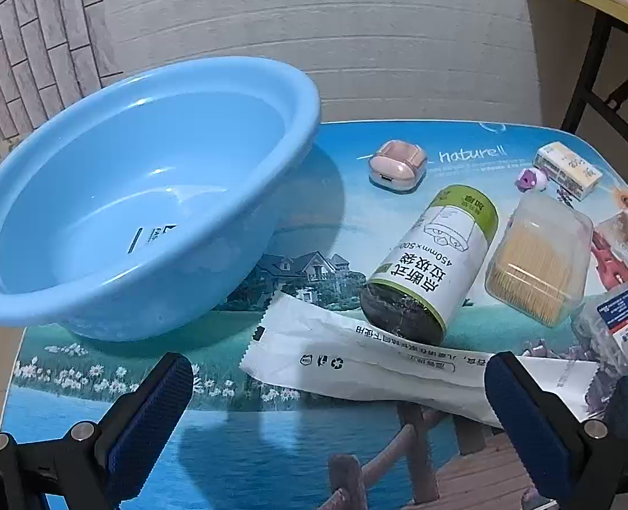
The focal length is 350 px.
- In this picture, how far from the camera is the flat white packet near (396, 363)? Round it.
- 6 in
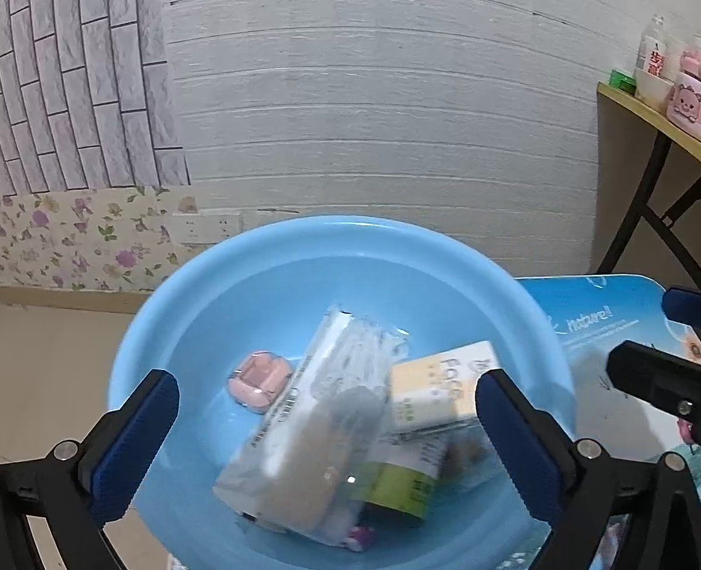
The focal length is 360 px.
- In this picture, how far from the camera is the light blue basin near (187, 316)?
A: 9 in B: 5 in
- A
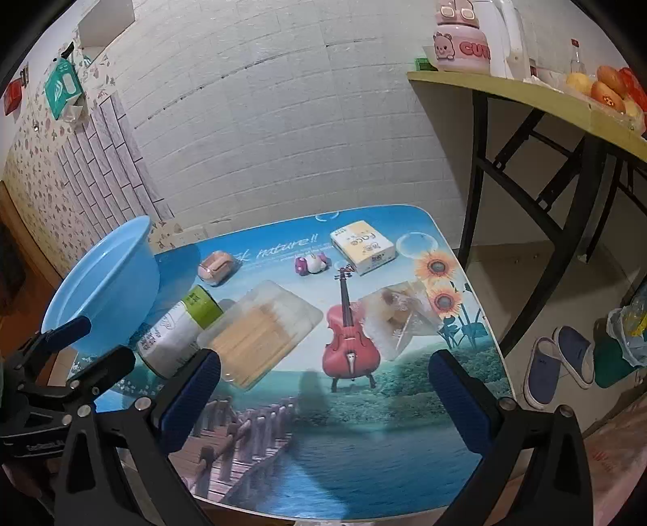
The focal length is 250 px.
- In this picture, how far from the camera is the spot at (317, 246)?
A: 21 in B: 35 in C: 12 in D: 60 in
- C
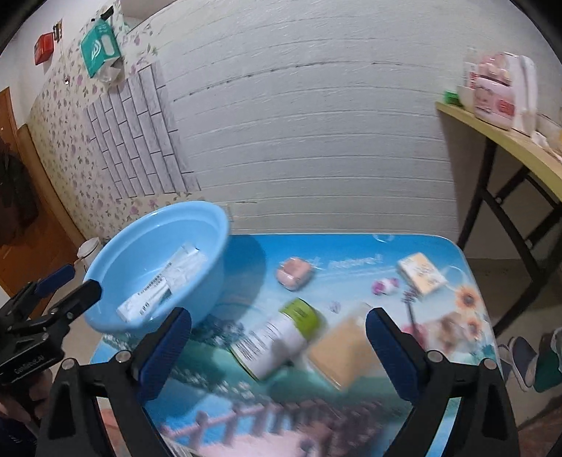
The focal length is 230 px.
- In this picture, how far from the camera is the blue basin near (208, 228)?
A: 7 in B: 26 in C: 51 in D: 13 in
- D
